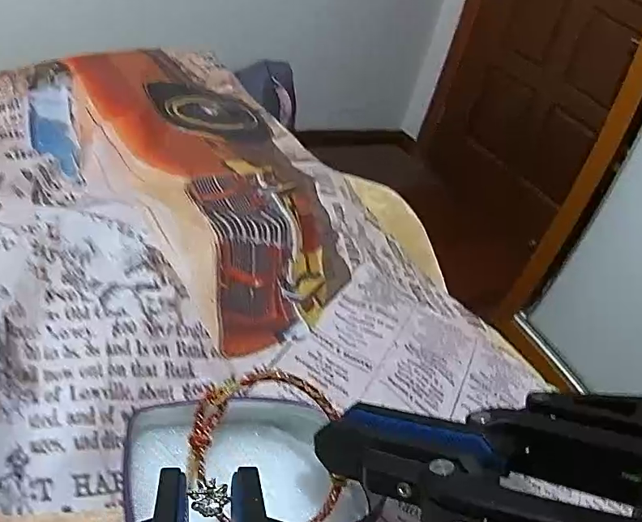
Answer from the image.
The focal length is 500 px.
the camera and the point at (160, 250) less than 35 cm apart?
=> Yes
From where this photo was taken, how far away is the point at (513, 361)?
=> 31.2 cm
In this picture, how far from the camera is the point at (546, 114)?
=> 166.0 cm
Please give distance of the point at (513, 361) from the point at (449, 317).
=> 5.3 cm
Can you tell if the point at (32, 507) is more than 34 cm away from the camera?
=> No
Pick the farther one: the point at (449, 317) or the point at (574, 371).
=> The point at (574, 371)
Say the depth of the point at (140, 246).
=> 26.2 cm
